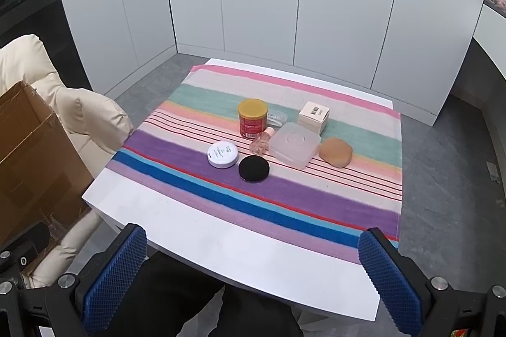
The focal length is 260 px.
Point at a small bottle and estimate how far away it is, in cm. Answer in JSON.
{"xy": [262, 141], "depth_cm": 47.7}
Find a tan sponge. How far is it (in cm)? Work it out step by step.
Position in the image: (335, 152)
Edge pixels: (320, 142), (350, 161)
Span in the image = √((350 - 320)² + (161 - 142)²) = 36 px
Actual span ≈ 6.8 cm
Depth = focal length · actual span / span in the image = 260 · 6.8 / 36 = 49.1 cm
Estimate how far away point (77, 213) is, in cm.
41.9
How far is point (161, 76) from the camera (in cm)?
152.0
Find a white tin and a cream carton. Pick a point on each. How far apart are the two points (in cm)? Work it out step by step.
White tin: pixel (222, 154), depth ≈ 45.5 cm
Cream carton: pixel (314, 117), depth ≈ 47.6 cm
Difference in the image plane ≈ 18.6 cm
Depth difference = 47.6 - 45.5 = 2.1 cm
Straight-line distance = √(difference in the image plane² + depth difference²) = √(18.6² + 2.1²) = 18.7 cm
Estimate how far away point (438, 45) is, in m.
0.890
